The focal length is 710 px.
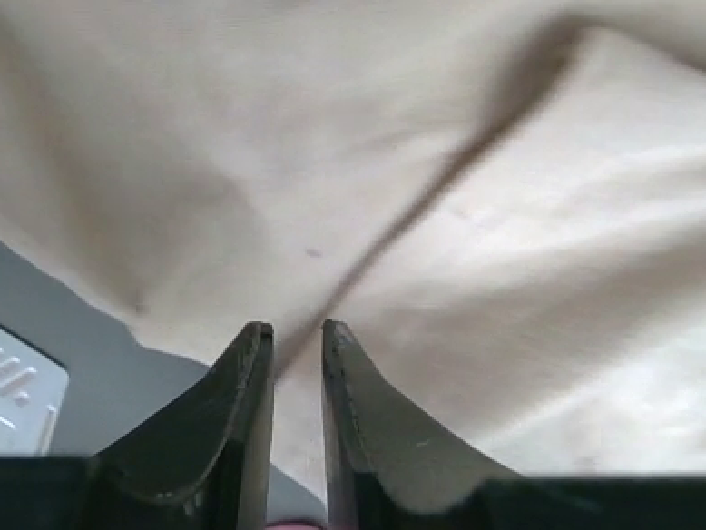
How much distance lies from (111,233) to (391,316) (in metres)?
0.078

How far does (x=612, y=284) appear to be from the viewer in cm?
17.5

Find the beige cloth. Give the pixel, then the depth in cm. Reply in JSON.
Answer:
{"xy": [427, 84], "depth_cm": 14.7}

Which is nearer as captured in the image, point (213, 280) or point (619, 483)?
point (619, 483)

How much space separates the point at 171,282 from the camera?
0.164 metres

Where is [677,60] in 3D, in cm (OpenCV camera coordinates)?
(6.5, -4.1, 14.7)

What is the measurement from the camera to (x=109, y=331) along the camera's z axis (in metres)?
0.213

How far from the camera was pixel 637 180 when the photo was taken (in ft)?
0.522

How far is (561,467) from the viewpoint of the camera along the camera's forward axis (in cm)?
26.3

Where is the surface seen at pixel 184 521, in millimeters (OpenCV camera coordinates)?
(-11, 16, 45)

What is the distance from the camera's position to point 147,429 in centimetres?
8.8

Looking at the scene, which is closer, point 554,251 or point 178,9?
point 178,9

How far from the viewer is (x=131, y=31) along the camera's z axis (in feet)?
0.428

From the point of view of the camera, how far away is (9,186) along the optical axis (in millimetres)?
128

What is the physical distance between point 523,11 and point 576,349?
85 mm

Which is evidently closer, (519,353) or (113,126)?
(113,126)

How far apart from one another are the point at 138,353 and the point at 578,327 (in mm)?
130

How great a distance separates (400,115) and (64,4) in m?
0.070
